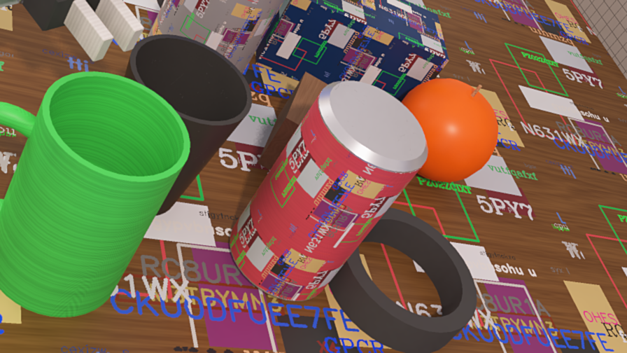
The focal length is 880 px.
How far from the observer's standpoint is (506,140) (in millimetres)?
773

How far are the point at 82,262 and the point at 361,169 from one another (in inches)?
5.58

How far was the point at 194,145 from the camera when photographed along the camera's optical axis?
462mm

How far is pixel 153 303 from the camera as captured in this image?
1.536ft

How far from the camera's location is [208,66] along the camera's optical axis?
1.641ft

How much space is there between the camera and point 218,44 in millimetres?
553

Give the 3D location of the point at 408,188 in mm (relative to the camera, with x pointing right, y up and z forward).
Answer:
(70, -9, 652)

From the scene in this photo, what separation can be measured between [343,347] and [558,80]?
0.51 meters

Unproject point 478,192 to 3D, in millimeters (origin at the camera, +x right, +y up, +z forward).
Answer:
(130, -12, 694)

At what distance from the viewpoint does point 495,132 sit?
2.113 feet

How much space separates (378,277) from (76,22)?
0.26m

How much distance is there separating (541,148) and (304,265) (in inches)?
14.90

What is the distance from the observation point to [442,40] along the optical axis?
2.250 feet

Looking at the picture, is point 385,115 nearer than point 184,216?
Yes

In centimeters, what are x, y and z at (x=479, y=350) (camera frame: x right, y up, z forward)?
(10.7, -11.2, 56.7)

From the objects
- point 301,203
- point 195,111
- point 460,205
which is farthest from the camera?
point 460,205

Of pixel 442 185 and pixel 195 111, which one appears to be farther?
pixel 442 185

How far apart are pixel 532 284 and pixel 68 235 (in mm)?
371

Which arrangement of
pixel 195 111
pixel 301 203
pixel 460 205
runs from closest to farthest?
pixel 301 203, pixel 195 111, pixel 460 205

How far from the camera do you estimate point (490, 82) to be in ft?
2.74

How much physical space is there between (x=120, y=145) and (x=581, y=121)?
0.56m

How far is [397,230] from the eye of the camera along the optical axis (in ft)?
1.92

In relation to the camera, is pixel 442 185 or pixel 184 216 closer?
pixel 184 216
